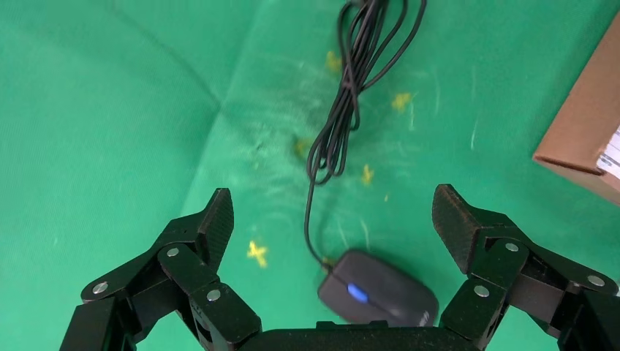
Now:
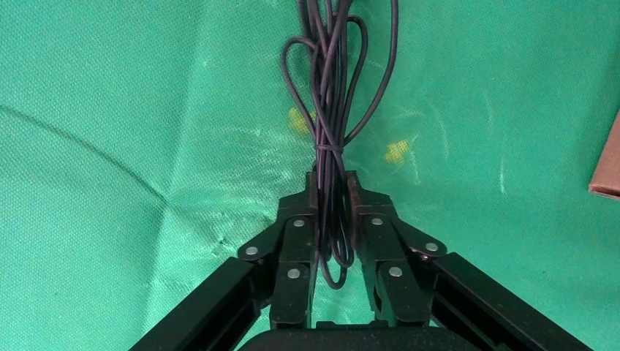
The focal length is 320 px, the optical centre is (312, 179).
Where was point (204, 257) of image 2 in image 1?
[242, 156]
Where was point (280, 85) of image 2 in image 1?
[325, 29]
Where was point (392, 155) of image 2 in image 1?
[397, 103]
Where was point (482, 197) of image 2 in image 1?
[455, 148]
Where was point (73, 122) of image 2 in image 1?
[161, 27]
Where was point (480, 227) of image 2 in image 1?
[450, 172]
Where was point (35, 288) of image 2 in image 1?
[107, 157]
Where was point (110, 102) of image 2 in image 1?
[193, 17]
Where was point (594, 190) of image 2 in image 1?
[535, 158]
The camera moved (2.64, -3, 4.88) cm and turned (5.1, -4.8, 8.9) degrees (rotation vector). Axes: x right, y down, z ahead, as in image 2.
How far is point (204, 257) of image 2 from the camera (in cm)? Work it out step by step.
In image 1: (242, 156)
Lens distortion: small
Corrected for the turn = (242, 156) rotated by (-5.1, 4.8, -8.9) degrees = (269, 193)
Shift in x = 269 − 204 = 65 px
Pixels from centre = 269 − 312 = -43 px
Depth = (focal length × move right − pixels from centre × move ahead) ÷ shift = (320 × 2.64 − (-43) × 4.88) ÷ 65 = (844.8 − (-209.84)) ÷ 65 = 1054.64 ÷ 65 = 16.2 cm
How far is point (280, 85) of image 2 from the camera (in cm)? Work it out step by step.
In image 1: (325, 29)
Lens distortion: small
Corrected for the turn = (325, 29) rotated by (-5.1, 4.8, -8.9) degrees = (330, 60)
Shift in x = 330 − 280 = 50 px
Pixels from centre = 330 − 312 = 18 px
Depth = (focal length × move right − pixels from centre × move ahead) ÷ shift = (320 × 2.64 − 18 × 4.88) ÷ 50 = (844.8 − 87.84) ÷ 50 = 756.96 ÷ 50 = 15.1 cm
